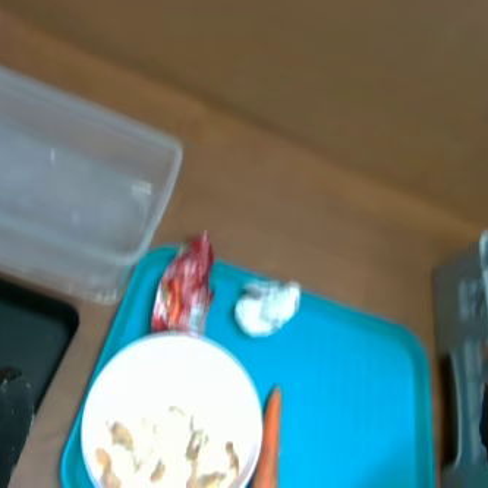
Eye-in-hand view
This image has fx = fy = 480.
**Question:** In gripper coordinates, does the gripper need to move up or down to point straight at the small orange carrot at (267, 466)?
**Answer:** down

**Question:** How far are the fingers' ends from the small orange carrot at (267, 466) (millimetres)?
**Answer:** 450

